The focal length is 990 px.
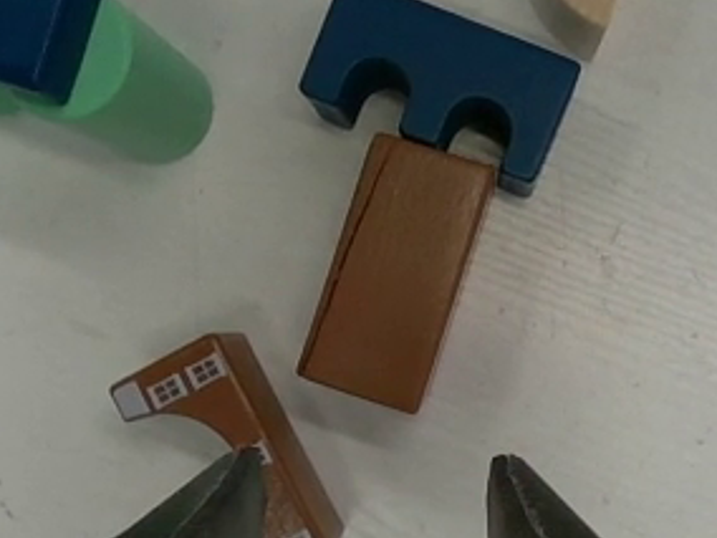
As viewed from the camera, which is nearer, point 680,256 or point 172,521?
point 172,521

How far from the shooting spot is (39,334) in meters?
0.270

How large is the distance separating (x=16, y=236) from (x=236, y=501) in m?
0.166

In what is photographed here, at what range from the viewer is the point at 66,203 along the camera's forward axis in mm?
271

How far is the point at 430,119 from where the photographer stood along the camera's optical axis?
0.755 ft

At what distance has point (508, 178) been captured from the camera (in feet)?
0.767

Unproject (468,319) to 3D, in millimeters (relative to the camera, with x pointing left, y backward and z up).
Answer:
(-29, -257, -13)

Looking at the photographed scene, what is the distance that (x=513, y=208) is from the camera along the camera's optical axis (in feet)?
0.842

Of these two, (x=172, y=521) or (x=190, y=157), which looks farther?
(x=190, y=157)

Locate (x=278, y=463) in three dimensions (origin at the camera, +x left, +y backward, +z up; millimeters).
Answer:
(19, -231, -46)

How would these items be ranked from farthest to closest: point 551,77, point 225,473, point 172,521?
point 551,77 > point 225,473 > point 172,521

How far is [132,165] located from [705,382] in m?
0.160

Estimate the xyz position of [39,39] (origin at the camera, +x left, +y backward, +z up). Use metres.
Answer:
(0.060, -0.195, 0.043)

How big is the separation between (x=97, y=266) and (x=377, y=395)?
0.294ft

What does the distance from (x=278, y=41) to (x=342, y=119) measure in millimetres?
31

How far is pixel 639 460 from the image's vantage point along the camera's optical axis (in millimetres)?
249

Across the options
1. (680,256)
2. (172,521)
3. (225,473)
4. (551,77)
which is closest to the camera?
(172,521)

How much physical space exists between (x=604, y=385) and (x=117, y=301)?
0.428 ft

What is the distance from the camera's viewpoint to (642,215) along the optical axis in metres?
0.253

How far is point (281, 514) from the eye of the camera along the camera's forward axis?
0.229m

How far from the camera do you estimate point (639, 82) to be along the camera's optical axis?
0.255 metres

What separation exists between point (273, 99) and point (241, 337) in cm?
6.3

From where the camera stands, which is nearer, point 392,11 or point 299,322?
point 392,11
